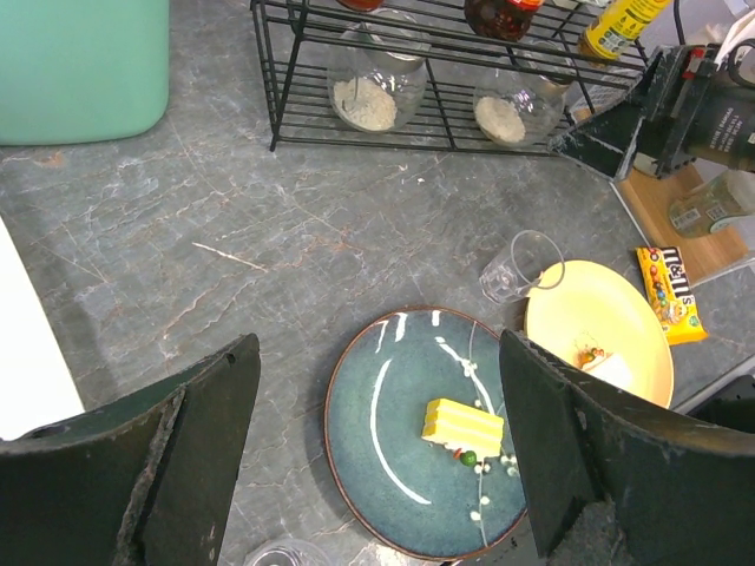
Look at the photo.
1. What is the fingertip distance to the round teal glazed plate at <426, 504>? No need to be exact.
12 inches
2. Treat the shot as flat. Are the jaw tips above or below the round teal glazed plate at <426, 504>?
above
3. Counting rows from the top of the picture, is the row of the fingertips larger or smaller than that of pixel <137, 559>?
smaller
